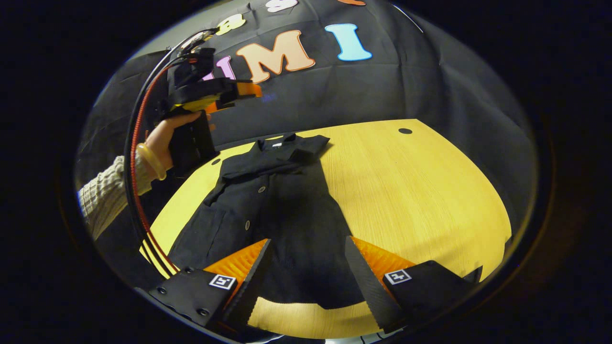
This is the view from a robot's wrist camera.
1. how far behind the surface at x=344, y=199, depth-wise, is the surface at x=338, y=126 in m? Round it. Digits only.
0.32
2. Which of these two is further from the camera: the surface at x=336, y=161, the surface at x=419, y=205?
surface at x=336, y=161
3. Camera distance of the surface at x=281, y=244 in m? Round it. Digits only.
0.24
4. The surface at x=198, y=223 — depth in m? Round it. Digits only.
0.30
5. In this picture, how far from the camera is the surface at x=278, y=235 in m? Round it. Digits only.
0.25
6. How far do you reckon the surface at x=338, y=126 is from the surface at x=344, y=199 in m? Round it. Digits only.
0.45
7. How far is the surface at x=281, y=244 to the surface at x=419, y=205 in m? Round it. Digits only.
0.25
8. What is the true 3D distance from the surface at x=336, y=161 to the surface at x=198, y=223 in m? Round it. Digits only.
0.38
